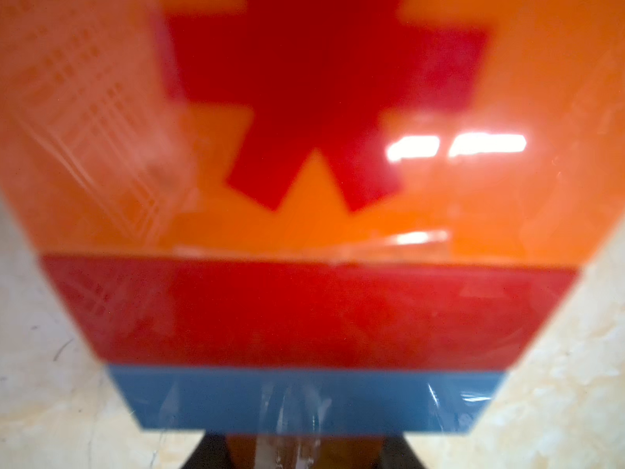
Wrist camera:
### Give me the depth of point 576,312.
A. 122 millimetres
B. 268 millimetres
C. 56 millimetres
A

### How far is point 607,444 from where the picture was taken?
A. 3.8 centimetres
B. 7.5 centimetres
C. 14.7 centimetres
C

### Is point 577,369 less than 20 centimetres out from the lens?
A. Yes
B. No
A

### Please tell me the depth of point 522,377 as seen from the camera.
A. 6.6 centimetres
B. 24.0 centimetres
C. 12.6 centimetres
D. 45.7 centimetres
C

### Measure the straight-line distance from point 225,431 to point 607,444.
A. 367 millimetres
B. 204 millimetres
B

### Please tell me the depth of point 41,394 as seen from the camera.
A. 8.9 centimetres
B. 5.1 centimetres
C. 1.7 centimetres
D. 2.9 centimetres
A

